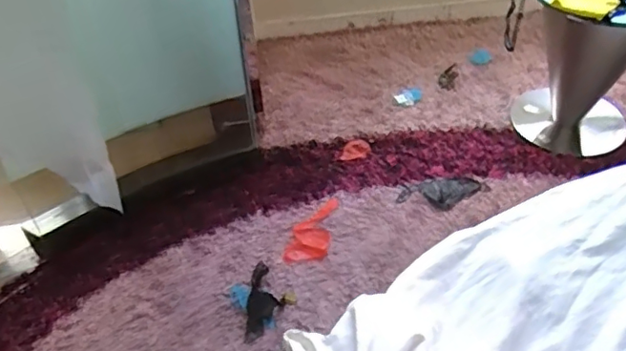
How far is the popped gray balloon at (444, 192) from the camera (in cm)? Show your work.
Endpoints: (398, 195), (481, 189)
True span: about 26.2 cm
Span in the image = sqrt((481 - 398)^2 + (195 - 189)^2) = 83 px
Focal length: about 570 px
Depth = focal length * true span / span in the image = 570 * 26.2 / 83 = 179.9 cm
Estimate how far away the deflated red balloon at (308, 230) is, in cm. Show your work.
Endpoints: (336, 198), (284, 261)
True span: about 24.6 cm
Span in the image = sqrt((336 - 284)^2 + (261 - 198)^2) = 82 px
Depth = focal length * true span / span in the image = 570 * 24.6 / 82 = 171.0 cm
